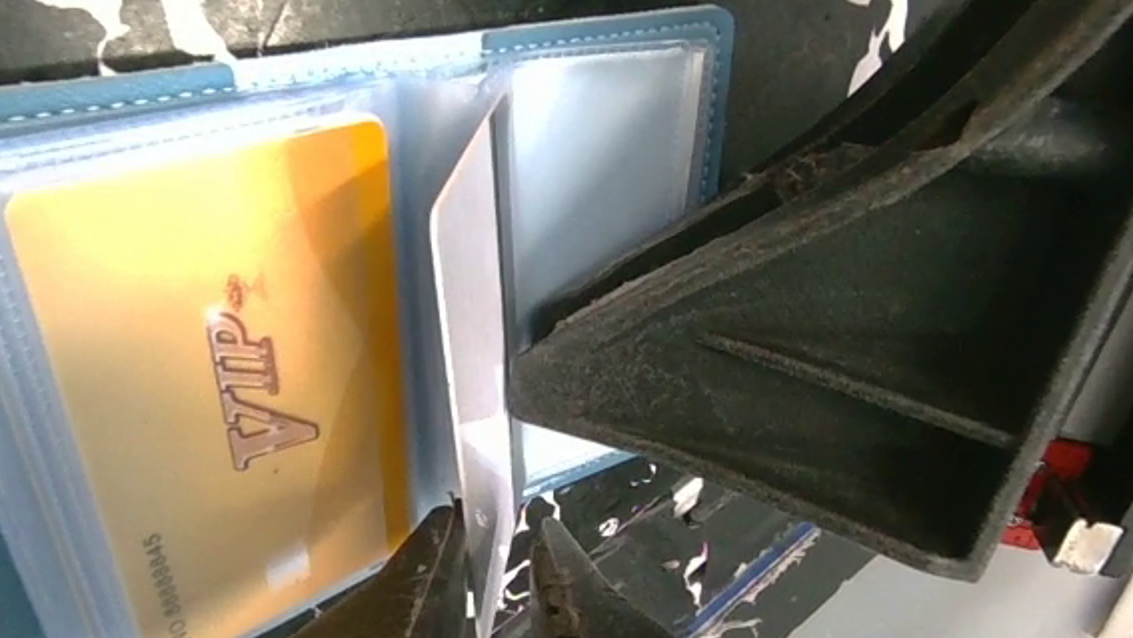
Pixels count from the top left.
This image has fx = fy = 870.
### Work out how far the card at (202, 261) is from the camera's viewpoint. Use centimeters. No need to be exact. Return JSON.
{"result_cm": 12}

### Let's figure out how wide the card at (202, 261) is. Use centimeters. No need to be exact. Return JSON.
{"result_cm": 5}

